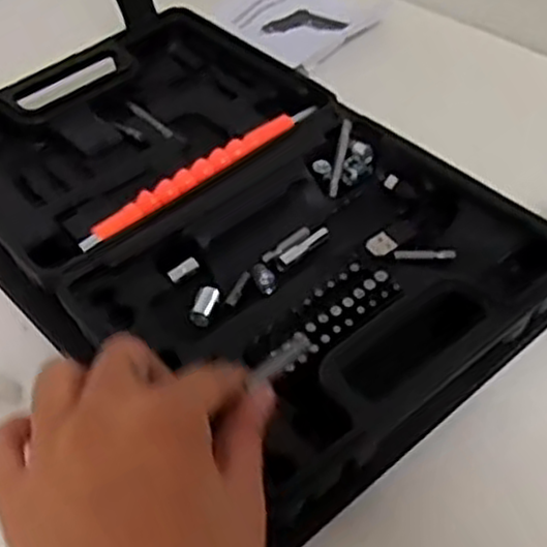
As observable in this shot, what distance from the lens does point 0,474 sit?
256mm

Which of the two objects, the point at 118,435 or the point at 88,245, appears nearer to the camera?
the point at 118,435

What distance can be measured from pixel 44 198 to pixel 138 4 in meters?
0.170

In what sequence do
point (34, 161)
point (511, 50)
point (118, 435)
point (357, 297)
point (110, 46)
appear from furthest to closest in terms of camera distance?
point (511, 50) > point (110, 46) > point (34, 161) > point (357, 297) > point (118, 435)

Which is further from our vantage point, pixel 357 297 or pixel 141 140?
pixel 141 140

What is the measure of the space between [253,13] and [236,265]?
0.271 meters

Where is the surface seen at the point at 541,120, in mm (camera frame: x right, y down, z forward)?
(197, -113, 604)

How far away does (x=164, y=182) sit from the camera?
43.9cm

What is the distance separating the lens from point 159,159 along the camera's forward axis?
0.481 m

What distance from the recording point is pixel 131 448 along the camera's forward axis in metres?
0.231

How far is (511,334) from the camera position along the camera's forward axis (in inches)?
15.09

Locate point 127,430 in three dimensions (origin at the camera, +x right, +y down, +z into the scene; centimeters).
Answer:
(-4.3, 4.7, 23.4)

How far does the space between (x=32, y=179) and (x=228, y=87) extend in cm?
14.2

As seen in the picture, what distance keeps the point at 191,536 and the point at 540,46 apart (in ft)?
1.549

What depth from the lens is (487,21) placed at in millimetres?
595

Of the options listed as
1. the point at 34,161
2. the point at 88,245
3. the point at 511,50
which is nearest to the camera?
the point at 88,245

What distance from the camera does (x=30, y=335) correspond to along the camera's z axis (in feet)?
1.362

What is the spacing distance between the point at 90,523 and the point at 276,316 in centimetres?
15.9

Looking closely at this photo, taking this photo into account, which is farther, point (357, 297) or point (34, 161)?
point (34, 161)

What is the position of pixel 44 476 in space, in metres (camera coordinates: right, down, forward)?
(-0.071, 0.063, 0.241)

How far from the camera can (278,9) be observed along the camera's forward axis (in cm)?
61.9

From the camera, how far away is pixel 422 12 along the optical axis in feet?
2.044

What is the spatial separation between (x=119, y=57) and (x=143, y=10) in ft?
0.135
